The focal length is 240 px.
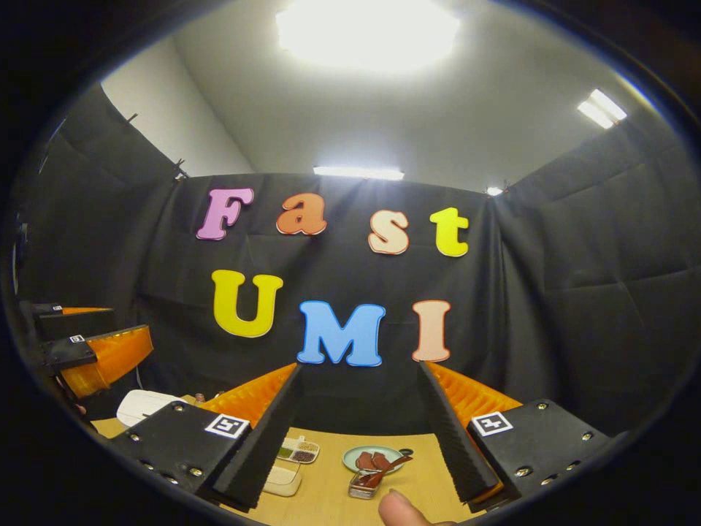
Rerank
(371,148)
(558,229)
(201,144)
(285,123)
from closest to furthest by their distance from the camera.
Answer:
1. (558,229)
2. (201,144)
3. (285,123)
4. (371,148)

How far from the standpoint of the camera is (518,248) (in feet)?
2.71

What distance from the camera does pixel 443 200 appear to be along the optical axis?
1139mm

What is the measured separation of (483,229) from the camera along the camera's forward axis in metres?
1.06

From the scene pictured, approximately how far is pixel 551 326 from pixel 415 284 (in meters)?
0.61

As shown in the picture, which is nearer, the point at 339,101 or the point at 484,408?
the point at 484,408

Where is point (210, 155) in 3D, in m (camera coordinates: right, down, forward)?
(-1.638, -1.423, 2.096)

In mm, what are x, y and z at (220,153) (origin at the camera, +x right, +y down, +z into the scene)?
(-1617, -1536, 2261)

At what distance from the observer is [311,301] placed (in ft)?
3.04

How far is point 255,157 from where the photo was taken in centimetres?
292.8

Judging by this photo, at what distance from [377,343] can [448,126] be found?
260.8 centimetres

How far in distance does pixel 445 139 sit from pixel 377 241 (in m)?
2.24

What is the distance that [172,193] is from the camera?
104.5 cm

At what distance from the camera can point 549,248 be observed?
0.63 m

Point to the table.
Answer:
[330, 496]

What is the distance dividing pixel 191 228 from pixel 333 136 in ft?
7.37

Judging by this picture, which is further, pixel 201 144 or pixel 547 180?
pixel 201 144

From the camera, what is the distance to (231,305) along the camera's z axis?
0.88 metres
